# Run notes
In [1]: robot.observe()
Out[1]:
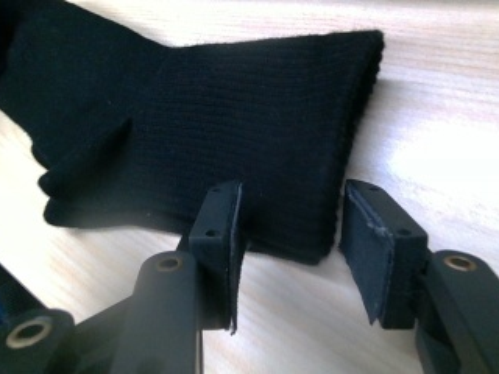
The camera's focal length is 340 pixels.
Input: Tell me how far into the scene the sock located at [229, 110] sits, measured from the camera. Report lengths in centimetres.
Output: 12.2 cm
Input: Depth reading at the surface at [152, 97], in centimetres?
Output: 15.9 cm
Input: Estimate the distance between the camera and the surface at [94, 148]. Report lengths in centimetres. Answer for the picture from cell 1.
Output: 16.1 cm
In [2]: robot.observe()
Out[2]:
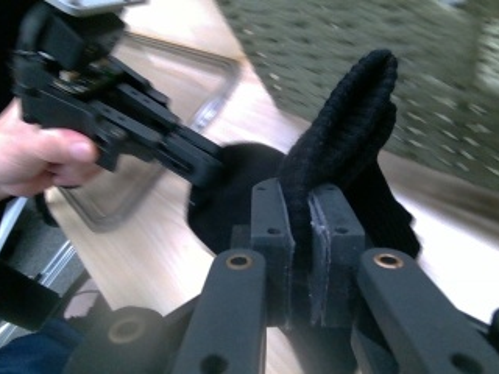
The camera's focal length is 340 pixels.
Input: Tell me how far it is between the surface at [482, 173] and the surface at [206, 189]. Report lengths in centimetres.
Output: 15.7 cm
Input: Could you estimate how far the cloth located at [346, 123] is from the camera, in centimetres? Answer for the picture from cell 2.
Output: 12.0 cm
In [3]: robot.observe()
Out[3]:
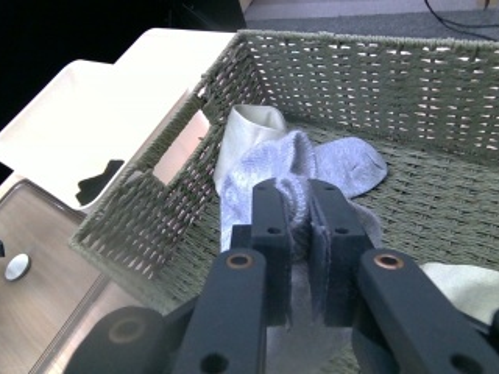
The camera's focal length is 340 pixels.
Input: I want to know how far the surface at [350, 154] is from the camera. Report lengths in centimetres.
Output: 32.9 cm
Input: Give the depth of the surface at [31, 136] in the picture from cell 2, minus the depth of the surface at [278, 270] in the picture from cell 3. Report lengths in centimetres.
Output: 13.3 cm
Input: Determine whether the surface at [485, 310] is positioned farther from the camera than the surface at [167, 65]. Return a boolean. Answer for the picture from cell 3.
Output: False
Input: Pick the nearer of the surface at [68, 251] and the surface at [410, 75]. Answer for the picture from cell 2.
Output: The surface at [410, 75]
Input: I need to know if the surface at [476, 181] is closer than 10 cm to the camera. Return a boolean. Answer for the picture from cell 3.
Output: False
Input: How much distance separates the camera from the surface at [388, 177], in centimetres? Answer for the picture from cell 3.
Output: 32.3 cm
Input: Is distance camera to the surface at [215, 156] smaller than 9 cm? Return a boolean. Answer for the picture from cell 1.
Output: False
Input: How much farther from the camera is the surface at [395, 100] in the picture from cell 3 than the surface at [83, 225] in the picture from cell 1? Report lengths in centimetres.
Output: 13.7 cm
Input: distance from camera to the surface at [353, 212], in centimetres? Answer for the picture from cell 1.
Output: 8.2 cm
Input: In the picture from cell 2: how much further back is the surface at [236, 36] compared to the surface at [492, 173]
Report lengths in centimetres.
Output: 6.1 cm
